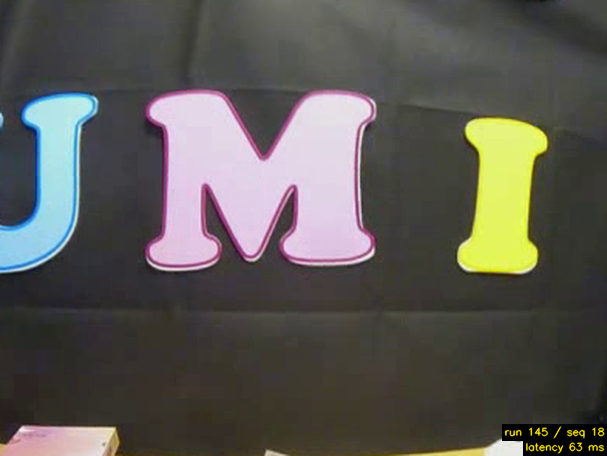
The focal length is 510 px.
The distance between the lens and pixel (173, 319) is 78.3cm.
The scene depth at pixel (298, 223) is 80.5cm.
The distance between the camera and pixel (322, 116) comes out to 81.0cm.
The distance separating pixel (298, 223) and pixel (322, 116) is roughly 20.3cm.
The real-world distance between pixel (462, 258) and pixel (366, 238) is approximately 17.5cm.
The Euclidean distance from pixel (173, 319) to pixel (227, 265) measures 13.2cm.
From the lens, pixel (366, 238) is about 81.8cm away.
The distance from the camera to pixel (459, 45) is 84.4cm.
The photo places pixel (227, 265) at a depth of 79.2cm.
